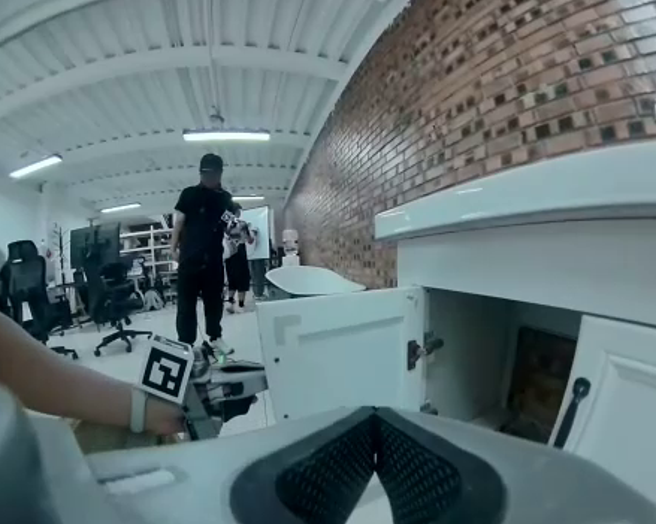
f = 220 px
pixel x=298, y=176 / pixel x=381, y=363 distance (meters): 4.5
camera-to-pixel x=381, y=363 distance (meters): 0.4
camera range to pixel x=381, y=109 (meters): 1.4
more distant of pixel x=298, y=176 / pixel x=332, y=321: pixel x=298, y=176
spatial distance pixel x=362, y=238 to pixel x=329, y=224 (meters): 0.9
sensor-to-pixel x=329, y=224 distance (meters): 2.5
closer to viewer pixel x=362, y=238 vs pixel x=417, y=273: pixel x=417, y=273
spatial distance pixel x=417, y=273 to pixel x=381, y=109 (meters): 1.5
